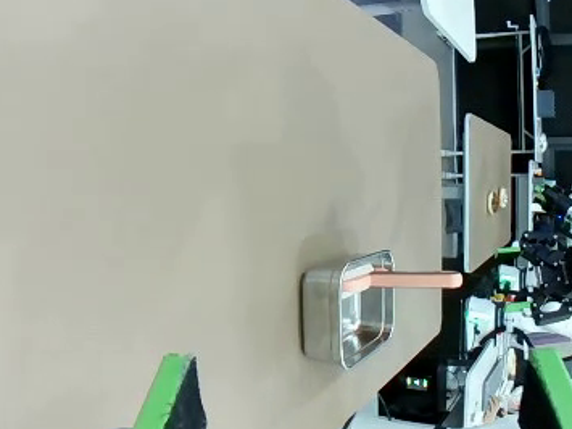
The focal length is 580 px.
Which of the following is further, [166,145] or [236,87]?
[236,87]

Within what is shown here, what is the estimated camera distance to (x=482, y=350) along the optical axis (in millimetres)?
2230

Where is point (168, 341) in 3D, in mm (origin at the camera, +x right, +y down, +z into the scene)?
(-97, 102, 464)

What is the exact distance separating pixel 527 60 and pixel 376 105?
4.066 metres

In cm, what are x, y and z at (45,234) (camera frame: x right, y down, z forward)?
(-15.6, 1.3, 35.9)

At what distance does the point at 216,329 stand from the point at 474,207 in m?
1.745

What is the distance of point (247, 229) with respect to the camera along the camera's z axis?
22.42 inches

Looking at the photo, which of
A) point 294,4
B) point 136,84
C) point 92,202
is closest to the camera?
point 92,202

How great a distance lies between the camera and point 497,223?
2.537 meters

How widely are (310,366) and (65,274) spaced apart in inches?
15.15

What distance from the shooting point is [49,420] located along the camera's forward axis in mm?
354

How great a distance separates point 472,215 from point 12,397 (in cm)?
192.5

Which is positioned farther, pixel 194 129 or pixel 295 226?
pixel 295 226

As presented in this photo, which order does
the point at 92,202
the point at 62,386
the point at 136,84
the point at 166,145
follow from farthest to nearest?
the point at 166,145 → the point at 136,84 → the point at 92,202 → the point at 62,386

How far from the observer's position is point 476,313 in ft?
6.964

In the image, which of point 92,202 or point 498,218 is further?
point 498,218

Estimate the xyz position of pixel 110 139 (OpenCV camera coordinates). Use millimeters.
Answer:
(-128, -53, 409)

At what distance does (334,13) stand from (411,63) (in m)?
0.342

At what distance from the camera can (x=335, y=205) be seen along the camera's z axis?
74.7 cm

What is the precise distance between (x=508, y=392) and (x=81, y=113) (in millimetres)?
2684

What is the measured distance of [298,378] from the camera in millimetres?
659

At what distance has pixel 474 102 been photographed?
461.4cm

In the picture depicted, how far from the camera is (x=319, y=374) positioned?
0.708 meters
